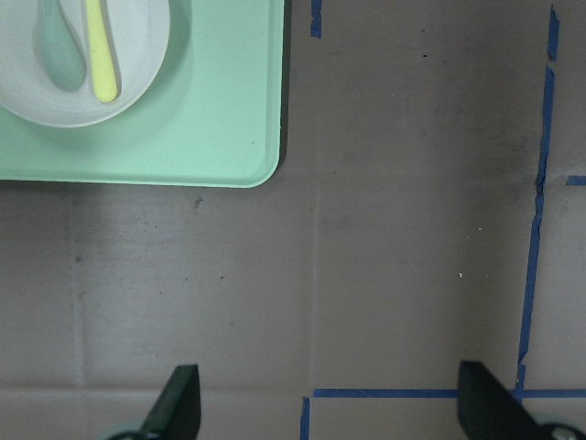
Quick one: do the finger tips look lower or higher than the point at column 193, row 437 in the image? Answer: higher
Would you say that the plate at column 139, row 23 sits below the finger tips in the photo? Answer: no
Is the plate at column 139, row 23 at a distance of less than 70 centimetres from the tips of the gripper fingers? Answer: yes
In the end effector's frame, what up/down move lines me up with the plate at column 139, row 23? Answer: 21.9 centimetres up
